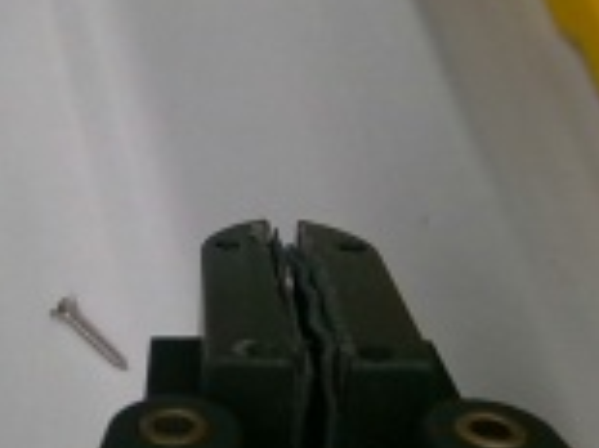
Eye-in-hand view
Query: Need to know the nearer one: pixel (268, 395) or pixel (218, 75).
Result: Looks like pixel (268, 395).
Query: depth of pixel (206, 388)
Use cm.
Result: Depth: 7.6 centimeters.
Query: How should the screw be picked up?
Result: Pinch it gently across its shaft.
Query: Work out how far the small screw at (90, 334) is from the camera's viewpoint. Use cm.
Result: Roughly 22.1 centimeters.
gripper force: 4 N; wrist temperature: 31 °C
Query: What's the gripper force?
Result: 4 N
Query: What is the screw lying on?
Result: The screw is lying on a pale, whitish surface.
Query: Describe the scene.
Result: A dark gripper with two nearly closed jaws points out over a pale, whitish surface. A small metal screw lies to the left of the jaws. Part of something yellow shows in the top right corner.
